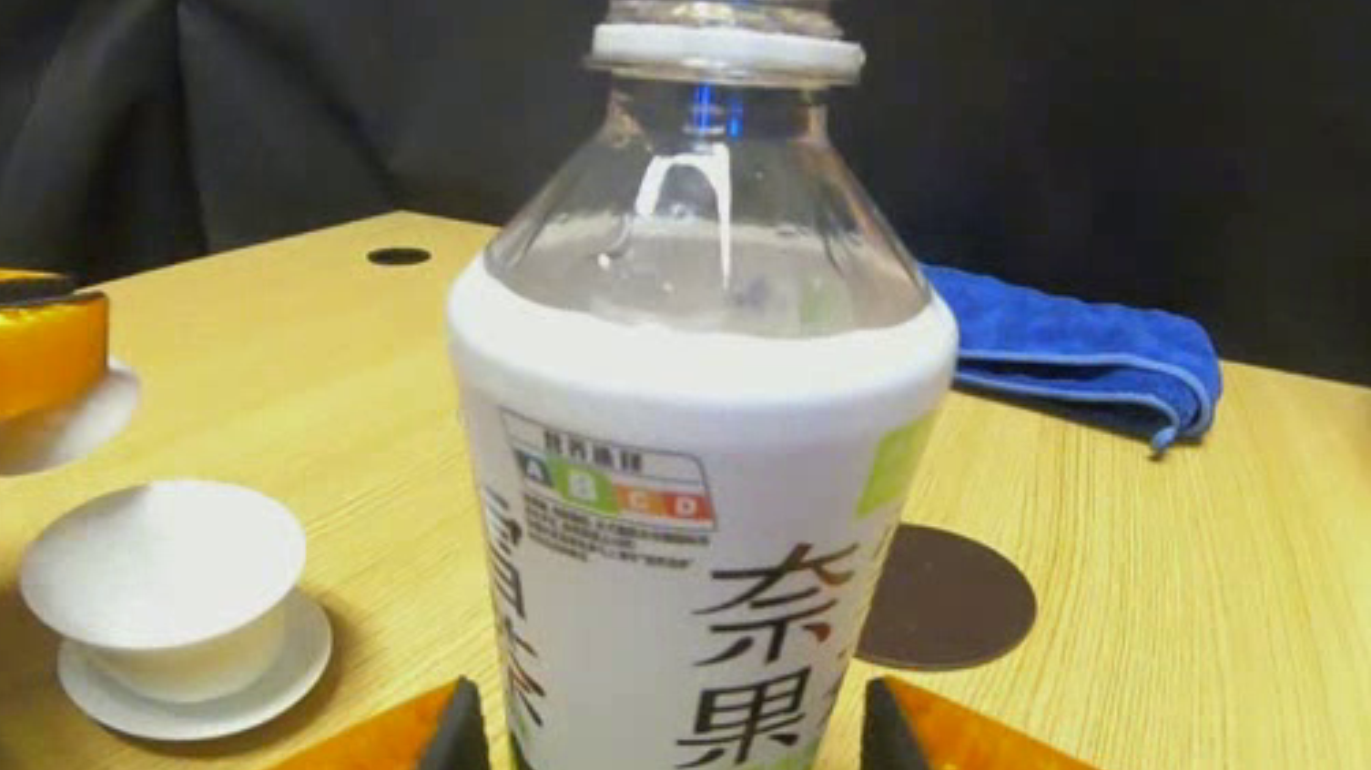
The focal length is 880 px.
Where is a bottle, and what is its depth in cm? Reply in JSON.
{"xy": [697, 318], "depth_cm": 8.3}
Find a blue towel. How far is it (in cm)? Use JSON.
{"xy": [1123, 364], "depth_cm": 39.6}
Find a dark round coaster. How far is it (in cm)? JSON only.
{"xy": [951, 591], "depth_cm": 29.0}
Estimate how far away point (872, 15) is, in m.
0.512
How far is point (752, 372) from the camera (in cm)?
8.1
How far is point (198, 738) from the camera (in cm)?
18.5
